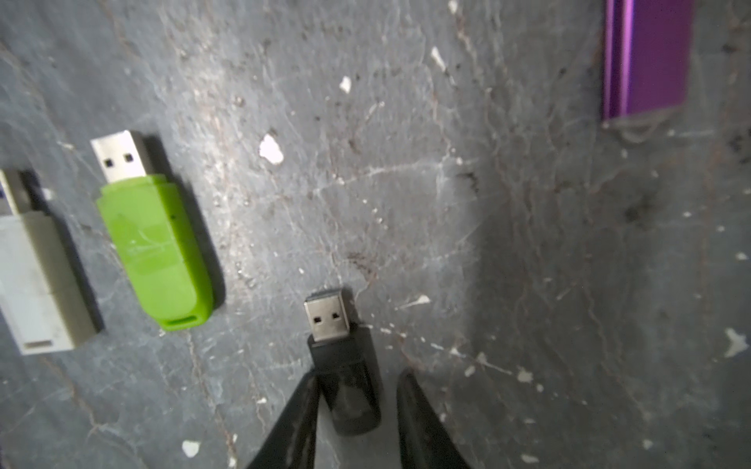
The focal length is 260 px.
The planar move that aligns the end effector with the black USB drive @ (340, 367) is 0.8 centimetres left and 1.1 centimetres up.
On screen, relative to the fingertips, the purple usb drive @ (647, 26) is higher.
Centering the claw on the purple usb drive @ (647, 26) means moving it 6.8 centimetres right and 10.1 centimetres up.
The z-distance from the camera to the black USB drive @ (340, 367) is 8.9 centimetres.
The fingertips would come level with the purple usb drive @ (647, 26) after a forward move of 1.6 centimetres.
